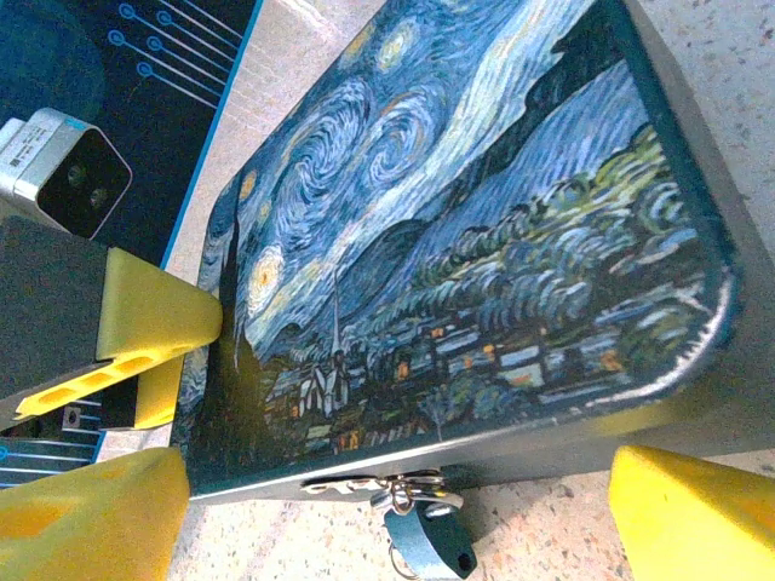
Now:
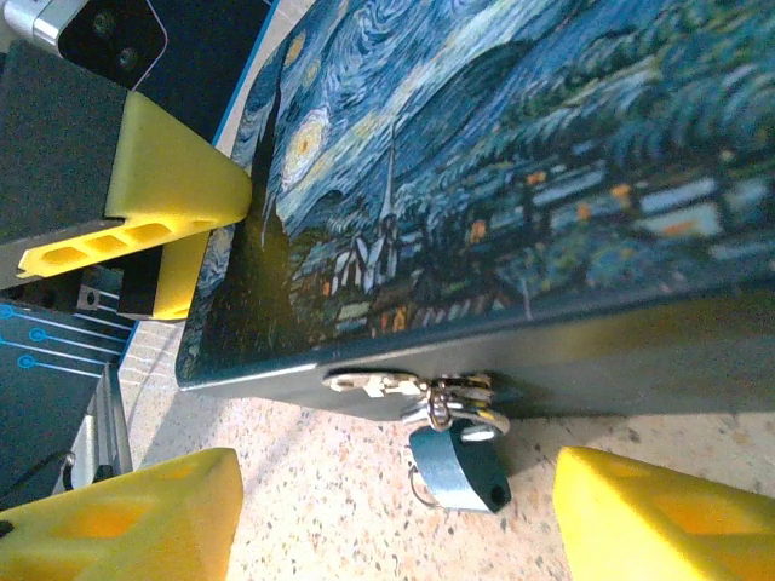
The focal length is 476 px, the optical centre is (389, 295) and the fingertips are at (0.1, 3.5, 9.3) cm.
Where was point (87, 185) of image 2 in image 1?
[78, 335]
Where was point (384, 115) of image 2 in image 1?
[327, 262]
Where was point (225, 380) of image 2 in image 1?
[216, 492]
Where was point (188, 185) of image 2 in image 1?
[167, 321]
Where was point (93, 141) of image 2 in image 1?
[80, 296]
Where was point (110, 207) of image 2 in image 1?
[101, 351]
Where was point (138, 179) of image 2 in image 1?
[124, 324]
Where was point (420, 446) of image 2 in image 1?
[393, 526]
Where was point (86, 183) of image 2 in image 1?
[77, 333]
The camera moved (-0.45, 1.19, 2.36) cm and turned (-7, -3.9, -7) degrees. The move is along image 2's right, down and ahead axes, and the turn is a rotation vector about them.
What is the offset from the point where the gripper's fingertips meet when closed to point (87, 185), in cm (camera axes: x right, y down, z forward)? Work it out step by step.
In image 1: (78, 335)
Lens distortion: small
Corrected for the turn = (78, 335) rotated by (7, 3.9, 7) degrees = (123, 242)
Parallax in y = 242 - 185 = 57 px
Pixels from centre = 242 - 295 = -53 px
Depth = (focal length * move down - pixels from centre * move ahead) / parallax = (476 * 1.19 - (-53) * 2.36) / 57 = (566.44 - (-125.08)) / 57 = 691.52 / 57 = 12.1 cm
Right of the camera = (x - centre x) * depth / focal length = (87 - 389) * 12.1 / 476 = -7.7 cm
Down from the camera = (y - centre y) * depth / focal length = (185 - 295) * 12.1 / 476 = -2.8 cm
From the fingertips = (right, down, depth) - fingertips = (-7.7, -2.8, 12.1) - (0.1, 3.5, 9.3) = (-7.8, -6.3, 2.8) cm
Between the fingers? no
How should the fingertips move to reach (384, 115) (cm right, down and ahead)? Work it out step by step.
In image 1: (327, 262)
Lens distortion: small
Corrected for the turn = (327, 262) rotated by (7, 3.9, 7) degrees = (367, 198)
Parallax in y = 198 - 115 = 83 px
Pixels from centre = 198 - 295 = -97 px
Depth = (focal length * move down - pixels from centre * move ahead) / parallax = (476 * 1.19 - (-97) * 2.36) / 83 = (566.44 - (-228.92)) / 83 = 795.36 / 83 = 9.6 cm
Right of the camera = (x - centre x) * depth / focal length = (384 - 389) * 9.6 / 476 = -0.1 cm
Down from the camera = (y - centre y) * depth / focal length = (115 - 295) * 9.6 / 476 = -3.6 cm
From the fingertips = (right, down, depth) - fingertips = (-0.1, -3.6, 9.6) - (0.1, 3.5, 9.3) = (-0.2, -7.1, 0.3) cm
Between the fingers? no
